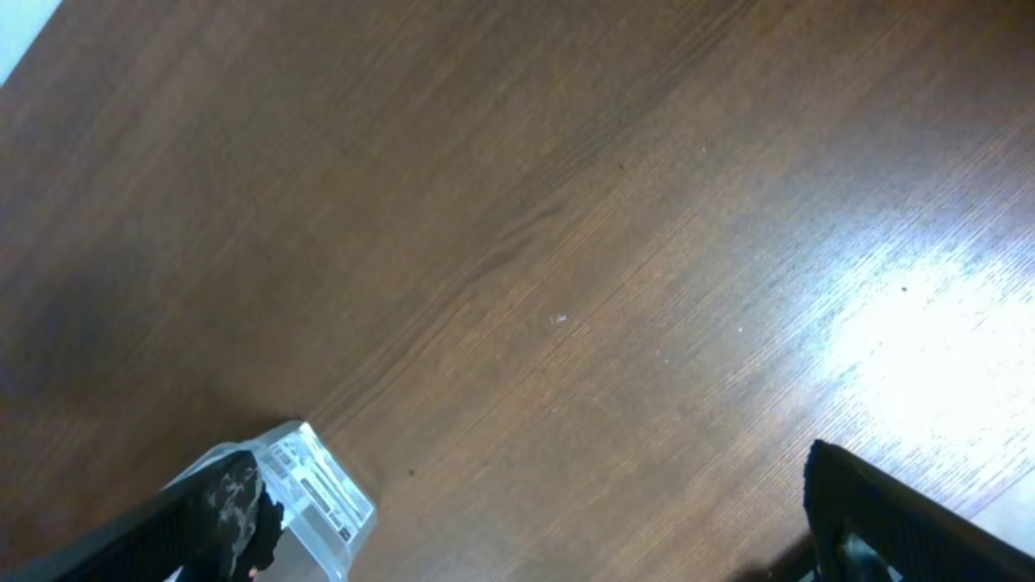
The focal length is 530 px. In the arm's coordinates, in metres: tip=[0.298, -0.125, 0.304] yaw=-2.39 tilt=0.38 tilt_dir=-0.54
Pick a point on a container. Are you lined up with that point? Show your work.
Container: pixel (329, 522)
Where the gripper would land: (559, 309)
Error right in the image ≈ -0.156 m
Error up in the image ≈ -0.146 m
Image right, in the arm's axes = (cos(yaw), sin(yaw)) = (cos(-2.39), sin(-2.39)) = (-0.731, -0.683)
Image up, in the arm's axes = (-sin(yaw), cos(yaw)) = (0.683, -0.731)
Move = error right × image right + error up × image up = -0.156 × (-0.731, -0.683) + (-0.146) × (0.683, -0.731) = (0.014, 0.213) m
Target = tip + move = (0.298, -0.125) + (0.014, 0.213) = (0.312, 0.088) m
Length of the move = √(0.014² + 0.213²) = 0.213 m
Lined up (within 0.02 m)? 0.213 ≥ 0.02, so no
